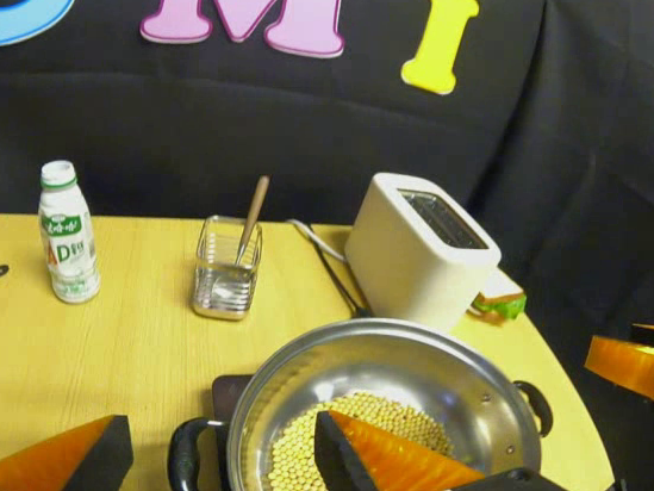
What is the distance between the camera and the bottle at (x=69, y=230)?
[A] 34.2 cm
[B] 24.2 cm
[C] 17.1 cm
[A] 34.2 cm

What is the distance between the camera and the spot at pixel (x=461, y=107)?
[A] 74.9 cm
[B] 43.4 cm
[A] 74.9 cm

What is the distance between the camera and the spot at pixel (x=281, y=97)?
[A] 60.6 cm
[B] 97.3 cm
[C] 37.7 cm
[A] 60.6 cm

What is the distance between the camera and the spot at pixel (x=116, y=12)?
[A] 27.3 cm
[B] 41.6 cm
[B] 41.6 cm

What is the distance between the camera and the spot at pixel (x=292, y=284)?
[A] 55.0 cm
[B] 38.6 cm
[A] 55.0 cm

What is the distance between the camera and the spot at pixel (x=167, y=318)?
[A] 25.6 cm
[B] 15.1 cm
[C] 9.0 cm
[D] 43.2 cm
[D] 43.2 cm

